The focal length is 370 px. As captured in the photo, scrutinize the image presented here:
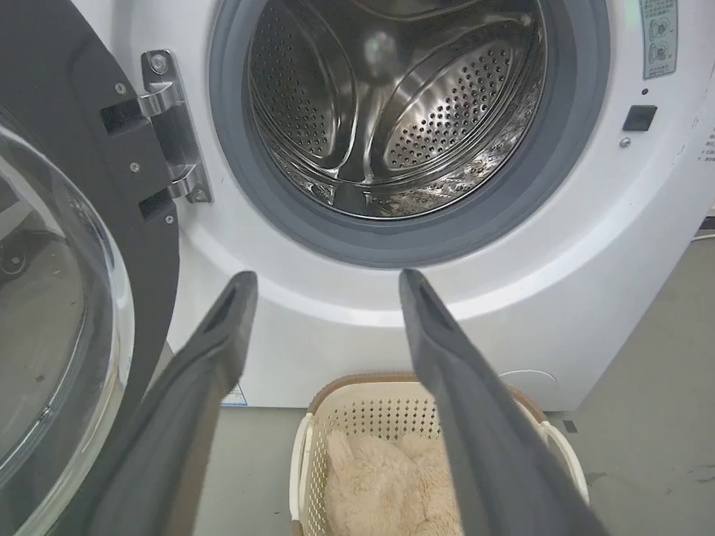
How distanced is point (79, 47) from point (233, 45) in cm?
10.9

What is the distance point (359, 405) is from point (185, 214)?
1.138 ft

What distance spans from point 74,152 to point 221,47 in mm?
140

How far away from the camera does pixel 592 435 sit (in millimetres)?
591

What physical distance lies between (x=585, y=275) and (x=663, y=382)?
44.0cm

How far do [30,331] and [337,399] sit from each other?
0.35 metres

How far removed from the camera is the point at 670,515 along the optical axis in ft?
1.64

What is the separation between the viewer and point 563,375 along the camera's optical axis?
1.718 feet

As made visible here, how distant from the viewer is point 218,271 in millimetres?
409

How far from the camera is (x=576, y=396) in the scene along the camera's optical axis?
1.835 feet

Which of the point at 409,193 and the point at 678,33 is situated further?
the point at 409,193

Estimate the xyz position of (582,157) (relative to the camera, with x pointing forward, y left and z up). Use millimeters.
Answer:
(344, -210, 104)

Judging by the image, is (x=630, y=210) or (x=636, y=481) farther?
(x=636, y=481)

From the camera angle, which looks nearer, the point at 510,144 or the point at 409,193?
the point at 510,144

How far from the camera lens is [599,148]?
1.097 ft

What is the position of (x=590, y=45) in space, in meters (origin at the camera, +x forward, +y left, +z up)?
(0.278, -0.180, 0.173)

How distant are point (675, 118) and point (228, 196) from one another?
41.8 cm

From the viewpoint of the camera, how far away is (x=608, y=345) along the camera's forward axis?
47.9cm

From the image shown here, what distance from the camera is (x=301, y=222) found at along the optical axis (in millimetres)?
390

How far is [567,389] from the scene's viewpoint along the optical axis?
54.6cm

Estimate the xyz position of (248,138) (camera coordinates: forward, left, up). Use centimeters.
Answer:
(33.3, 10.3, 12.1)

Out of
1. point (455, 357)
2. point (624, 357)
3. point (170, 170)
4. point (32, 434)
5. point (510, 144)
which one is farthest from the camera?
point (624, 357)

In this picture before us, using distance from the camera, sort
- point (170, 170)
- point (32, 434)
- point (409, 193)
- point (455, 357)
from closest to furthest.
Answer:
point (455, 357) < point (32, 434) < point (170, 170) < point (409, 193)
